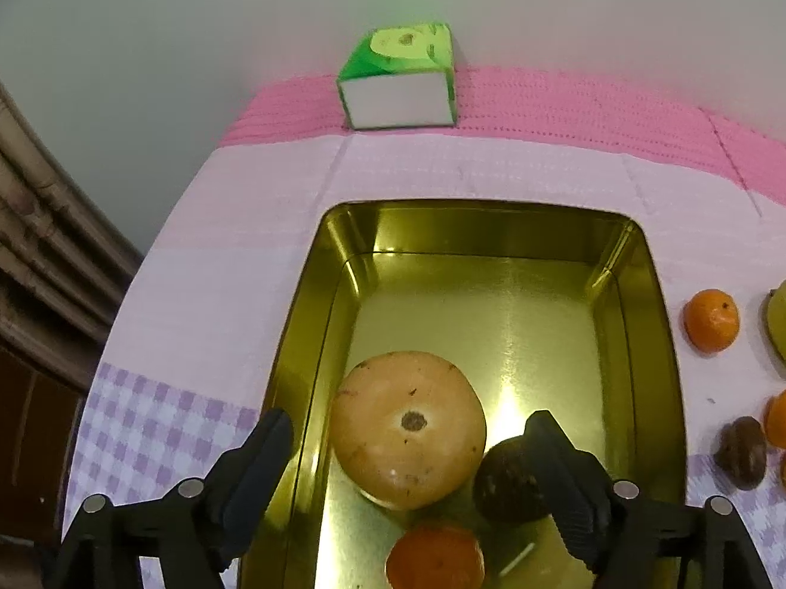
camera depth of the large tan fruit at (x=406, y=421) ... 13.6 centimetres
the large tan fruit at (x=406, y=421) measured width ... 6.1 centimetres
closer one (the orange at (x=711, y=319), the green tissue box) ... the orange
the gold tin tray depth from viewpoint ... 20.1 centimetres
